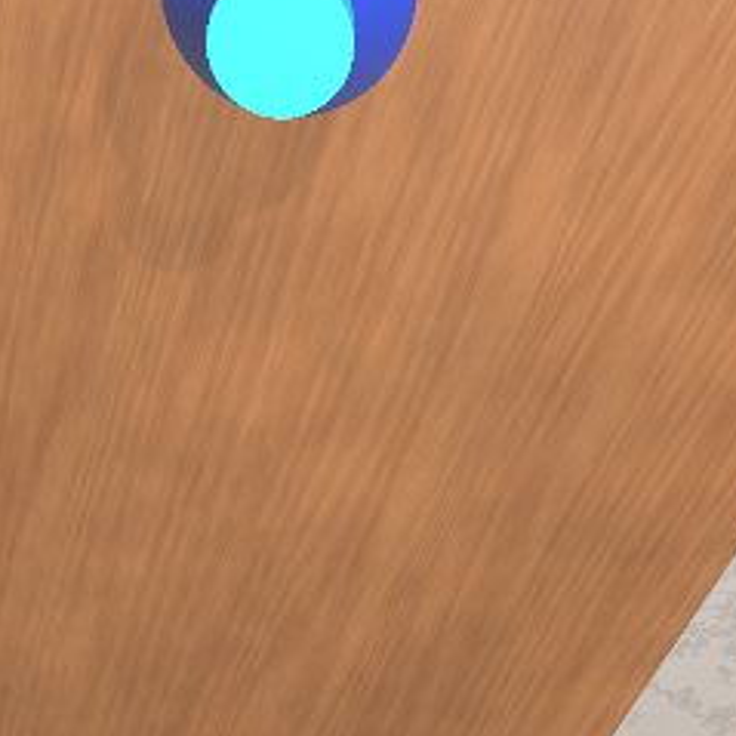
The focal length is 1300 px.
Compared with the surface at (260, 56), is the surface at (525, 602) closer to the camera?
Nope.
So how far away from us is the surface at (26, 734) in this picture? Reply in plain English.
The surface at (26, 734) is at a depth of 56.0 cm.
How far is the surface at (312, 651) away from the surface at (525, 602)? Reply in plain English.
In the real scene, the surface at (312, 651) and the surface at (525, 602) are separated by 9.1 cm, point to point.
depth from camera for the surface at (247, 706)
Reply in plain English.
The surface at (247, 706) sits 55.2 cm from the camera.
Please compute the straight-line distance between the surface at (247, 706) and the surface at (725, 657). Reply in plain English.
The distance separating the surface at (247, 706) and the surface at (725, 657) is roughly 115.0 cm.
